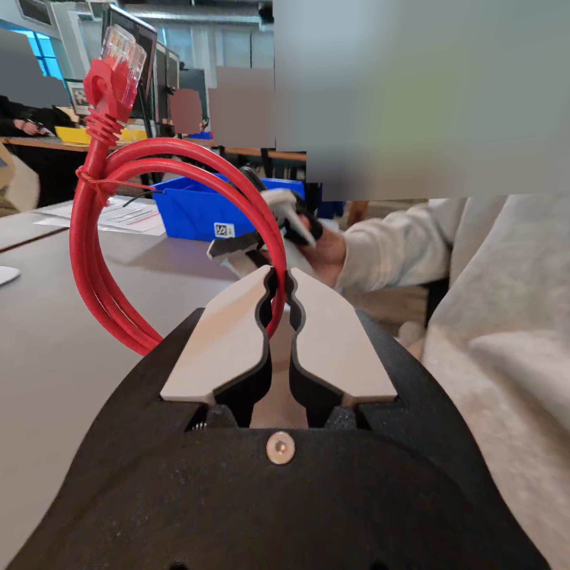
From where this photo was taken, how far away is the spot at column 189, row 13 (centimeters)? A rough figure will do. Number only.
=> 490
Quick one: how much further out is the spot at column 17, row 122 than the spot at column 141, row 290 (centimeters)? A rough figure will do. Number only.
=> 166
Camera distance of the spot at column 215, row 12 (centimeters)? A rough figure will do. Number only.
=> 482
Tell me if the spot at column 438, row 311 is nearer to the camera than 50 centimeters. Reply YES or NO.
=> YES
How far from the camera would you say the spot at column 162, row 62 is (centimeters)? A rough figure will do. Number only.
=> 112
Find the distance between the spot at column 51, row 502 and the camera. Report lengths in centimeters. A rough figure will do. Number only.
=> 15
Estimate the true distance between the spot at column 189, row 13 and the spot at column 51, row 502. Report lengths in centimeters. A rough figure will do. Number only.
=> 764
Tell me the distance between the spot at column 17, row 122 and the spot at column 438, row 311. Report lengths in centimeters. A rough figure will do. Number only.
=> 328
